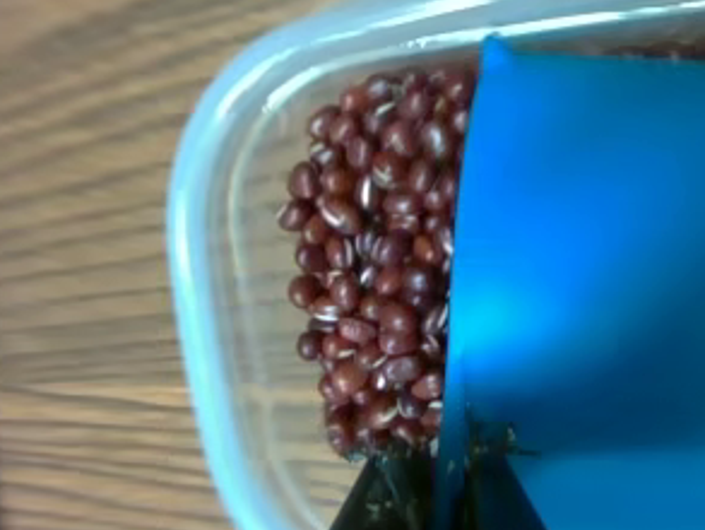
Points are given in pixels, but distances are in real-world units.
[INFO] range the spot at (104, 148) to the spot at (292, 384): 11 centimeters
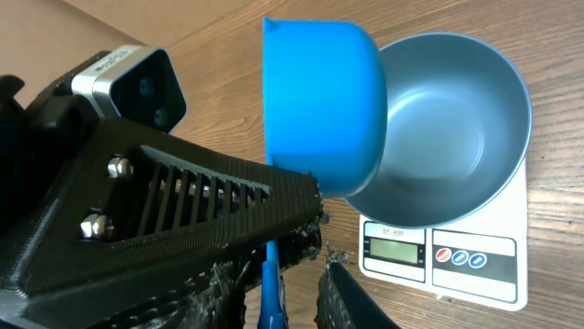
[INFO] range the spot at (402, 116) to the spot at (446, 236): 13 centimeters
